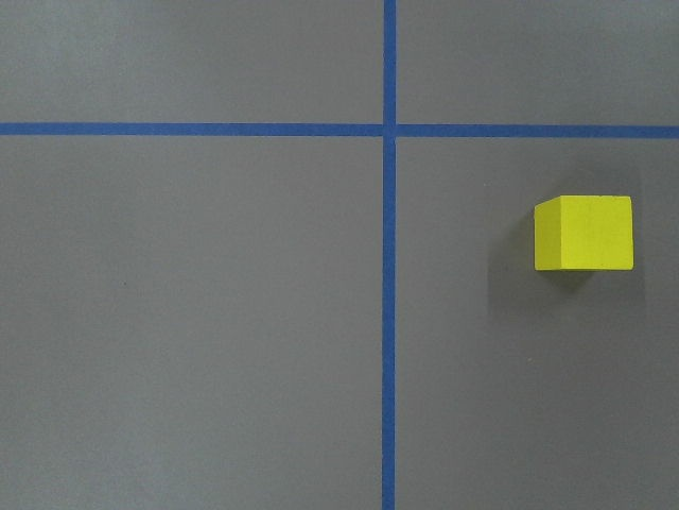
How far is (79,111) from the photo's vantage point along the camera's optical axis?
389mm

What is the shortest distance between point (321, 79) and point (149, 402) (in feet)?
0.94

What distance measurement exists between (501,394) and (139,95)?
1.205 ft

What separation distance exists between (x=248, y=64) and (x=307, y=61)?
46mm

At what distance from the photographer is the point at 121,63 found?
39.0 centimetres

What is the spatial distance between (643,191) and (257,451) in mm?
362

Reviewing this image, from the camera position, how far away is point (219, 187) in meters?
0.39

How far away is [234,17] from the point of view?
1.282 ft

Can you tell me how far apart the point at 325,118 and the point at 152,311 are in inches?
7.97

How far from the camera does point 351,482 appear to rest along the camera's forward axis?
37.8cm

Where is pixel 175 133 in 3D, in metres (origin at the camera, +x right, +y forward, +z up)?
(-0.129, 0.388, 0.098)

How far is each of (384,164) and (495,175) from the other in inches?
3.45

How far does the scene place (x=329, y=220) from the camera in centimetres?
38.5

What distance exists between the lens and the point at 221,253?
384 mm

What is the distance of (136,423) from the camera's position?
37.9 centimetres

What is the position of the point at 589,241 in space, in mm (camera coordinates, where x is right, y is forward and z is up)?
(169, 334, 11)

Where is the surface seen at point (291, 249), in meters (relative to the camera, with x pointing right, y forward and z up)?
(-0.038, 0.384, 0.006)

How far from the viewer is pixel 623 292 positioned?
0.38 metres
